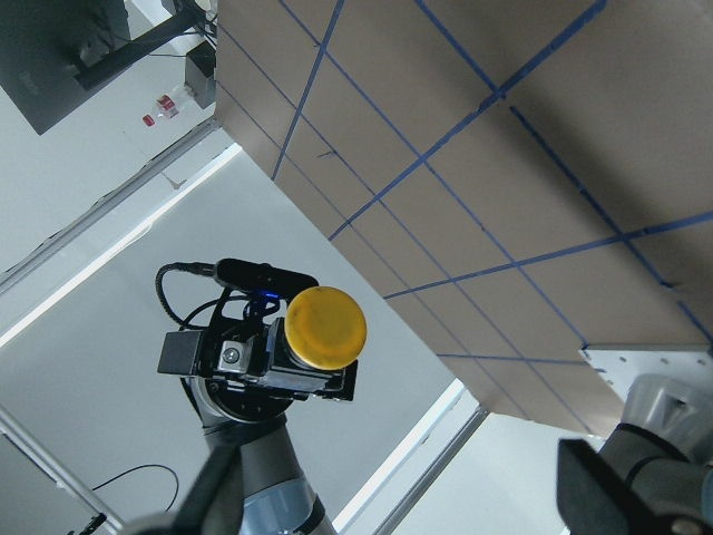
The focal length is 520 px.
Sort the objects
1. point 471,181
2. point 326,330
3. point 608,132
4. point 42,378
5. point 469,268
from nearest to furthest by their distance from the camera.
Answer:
point 326,330
point 608,132
point 471,181
point 469,268
point 42,378

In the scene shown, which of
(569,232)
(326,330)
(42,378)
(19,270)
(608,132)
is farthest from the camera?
(42,378)

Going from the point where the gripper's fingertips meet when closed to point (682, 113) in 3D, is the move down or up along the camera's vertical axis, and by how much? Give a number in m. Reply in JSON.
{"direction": "up", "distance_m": 0.202}

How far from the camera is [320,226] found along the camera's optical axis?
1.495 m

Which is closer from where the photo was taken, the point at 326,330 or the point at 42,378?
the point at 326,330

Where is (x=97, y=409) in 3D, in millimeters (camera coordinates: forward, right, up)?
(2336, -1180, -642)

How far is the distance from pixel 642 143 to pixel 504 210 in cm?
27.2

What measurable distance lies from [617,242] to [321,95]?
0.569 meters

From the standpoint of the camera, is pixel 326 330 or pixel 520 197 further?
pixel 520 197

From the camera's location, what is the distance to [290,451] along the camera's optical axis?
527mm

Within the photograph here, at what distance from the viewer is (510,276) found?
92.0cm

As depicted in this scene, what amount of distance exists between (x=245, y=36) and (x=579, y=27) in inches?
27.43

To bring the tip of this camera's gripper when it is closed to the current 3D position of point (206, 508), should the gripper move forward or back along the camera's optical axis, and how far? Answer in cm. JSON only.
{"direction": "back", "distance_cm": 4.7}

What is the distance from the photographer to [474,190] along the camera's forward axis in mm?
812

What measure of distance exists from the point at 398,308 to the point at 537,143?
92.2 cm

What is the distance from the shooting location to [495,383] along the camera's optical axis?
138.0 cm

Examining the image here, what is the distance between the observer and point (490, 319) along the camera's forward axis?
43.69 inches

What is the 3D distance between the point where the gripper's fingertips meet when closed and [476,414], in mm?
1522

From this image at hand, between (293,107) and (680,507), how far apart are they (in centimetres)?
92.0

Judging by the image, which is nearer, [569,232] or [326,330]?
[326,330]

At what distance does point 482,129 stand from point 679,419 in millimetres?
495

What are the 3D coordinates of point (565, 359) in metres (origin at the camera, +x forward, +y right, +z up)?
(0.994, 0.396, -0.176)

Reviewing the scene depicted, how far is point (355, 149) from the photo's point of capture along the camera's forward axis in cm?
100.3

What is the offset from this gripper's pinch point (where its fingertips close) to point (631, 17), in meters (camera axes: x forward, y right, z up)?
(0.292, 0.227, 0.277)

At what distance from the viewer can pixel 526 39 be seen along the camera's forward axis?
0.547 metres

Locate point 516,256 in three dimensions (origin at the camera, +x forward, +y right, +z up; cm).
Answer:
(86.1, 26.2, 1.8)

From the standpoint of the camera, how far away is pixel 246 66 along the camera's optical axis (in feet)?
3.575
